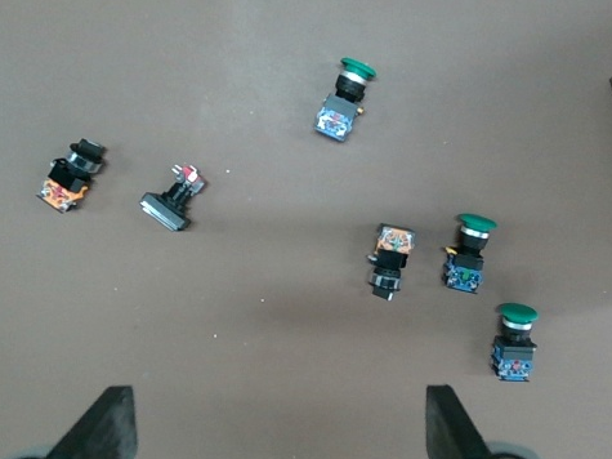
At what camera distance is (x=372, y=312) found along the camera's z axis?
1.808 feet

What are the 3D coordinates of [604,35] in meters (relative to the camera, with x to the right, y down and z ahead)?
(0.305, -0.198, 0.497)

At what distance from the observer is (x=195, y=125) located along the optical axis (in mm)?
524

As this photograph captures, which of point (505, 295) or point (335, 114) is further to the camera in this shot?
point (505, 295)

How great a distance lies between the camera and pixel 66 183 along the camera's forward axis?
510mm

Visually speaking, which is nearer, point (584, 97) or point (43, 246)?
point (584, 97)

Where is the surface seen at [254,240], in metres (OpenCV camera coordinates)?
(-0.056, 0.012, 0.542)

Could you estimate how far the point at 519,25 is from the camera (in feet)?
1.633

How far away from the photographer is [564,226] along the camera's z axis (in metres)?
0.529

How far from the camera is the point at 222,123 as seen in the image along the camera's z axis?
523 mm

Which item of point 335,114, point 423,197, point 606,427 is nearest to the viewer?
point 335,114

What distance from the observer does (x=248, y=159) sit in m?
0.528

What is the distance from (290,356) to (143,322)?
0.169m

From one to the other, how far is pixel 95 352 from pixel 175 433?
13.2 centimetres

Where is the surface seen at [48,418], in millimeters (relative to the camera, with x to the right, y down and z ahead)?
(-300, 220, 584)

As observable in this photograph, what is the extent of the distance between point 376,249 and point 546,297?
0.198 meters

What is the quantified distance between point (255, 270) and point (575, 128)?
0.370 m

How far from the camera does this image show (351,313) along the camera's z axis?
0.552 meters

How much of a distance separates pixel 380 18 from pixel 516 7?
137 millimetres

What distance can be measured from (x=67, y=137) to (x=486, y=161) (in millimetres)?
445

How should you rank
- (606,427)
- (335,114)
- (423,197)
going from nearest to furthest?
1. (335,114)
2. (423,197)
3. (606,427)

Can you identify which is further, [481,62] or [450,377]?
[450,377]

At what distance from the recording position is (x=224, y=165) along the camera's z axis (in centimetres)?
53.0
